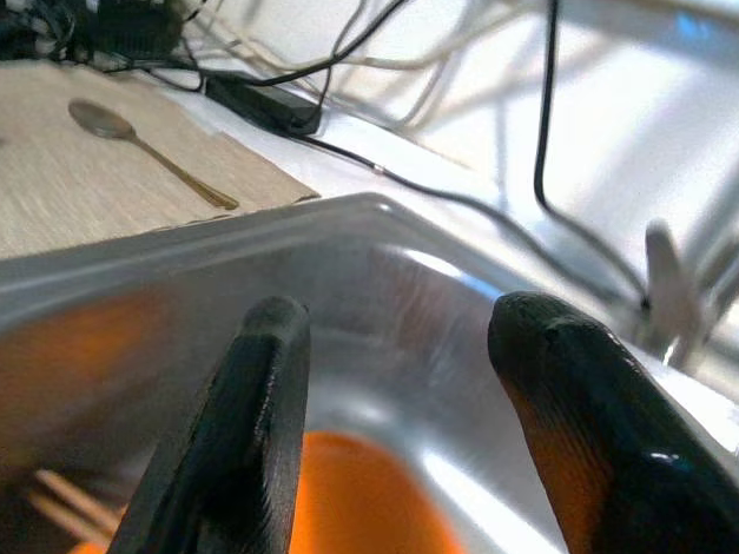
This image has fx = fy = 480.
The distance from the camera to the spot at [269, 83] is 20.2 in.
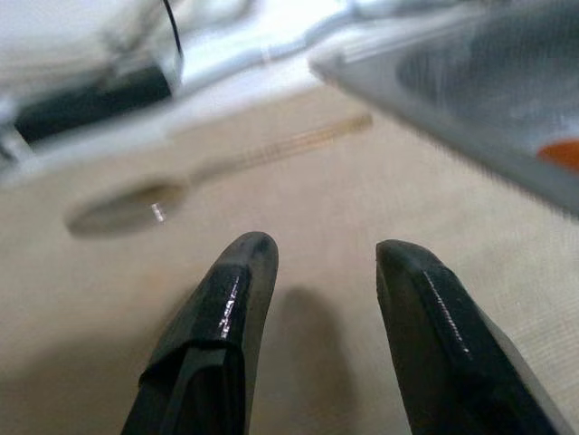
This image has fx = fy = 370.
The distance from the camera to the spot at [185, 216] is 7.8 in.
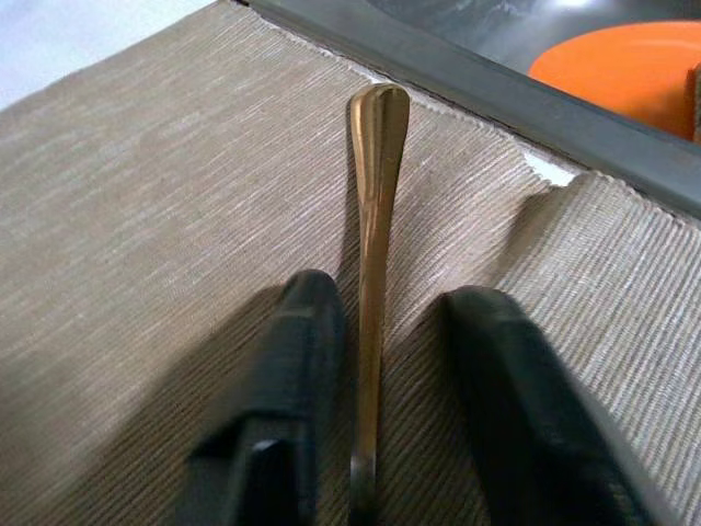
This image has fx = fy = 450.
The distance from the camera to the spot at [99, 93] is 6.1 in.
